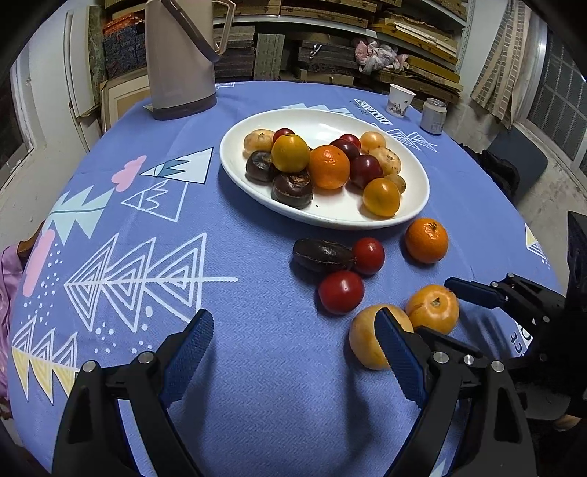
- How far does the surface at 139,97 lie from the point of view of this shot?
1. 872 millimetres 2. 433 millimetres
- 1
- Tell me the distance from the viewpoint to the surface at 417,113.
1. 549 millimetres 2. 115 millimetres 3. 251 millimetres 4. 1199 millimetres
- 1
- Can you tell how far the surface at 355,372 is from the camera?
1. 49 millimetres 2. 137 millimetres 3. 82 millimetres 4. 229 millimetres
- 2
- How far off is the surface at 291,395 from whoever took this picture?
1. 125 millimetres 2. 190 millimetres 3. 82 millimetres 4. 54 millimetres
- 1
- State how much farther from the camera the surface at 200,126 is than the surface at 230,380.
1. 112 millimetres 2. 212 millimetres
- 2
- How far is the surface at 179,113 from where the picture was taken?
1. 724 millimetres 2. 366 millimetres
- 2
